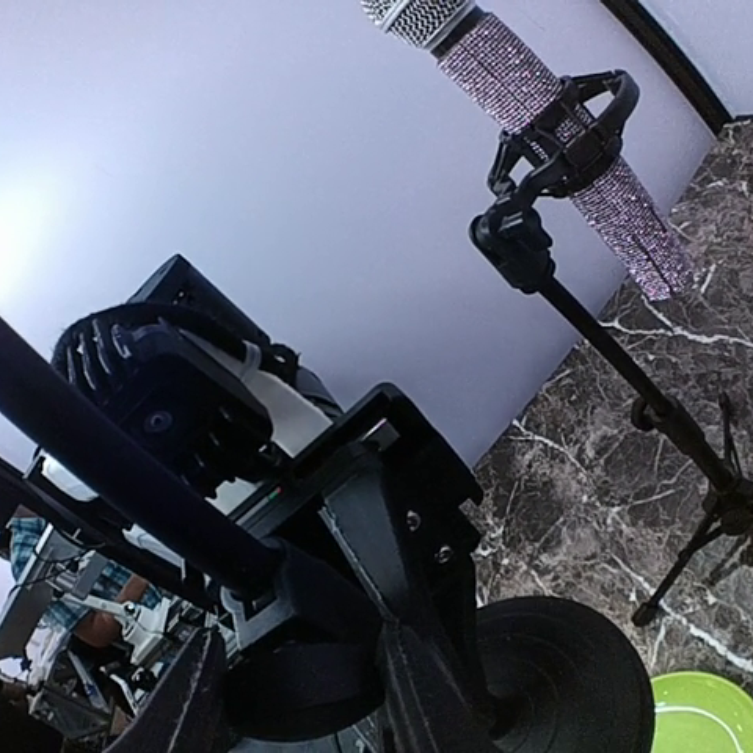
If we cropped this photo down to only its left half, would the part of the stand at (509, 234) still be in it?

No

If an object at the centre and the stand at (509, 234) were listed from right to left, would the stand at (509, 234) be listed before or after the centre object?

Before

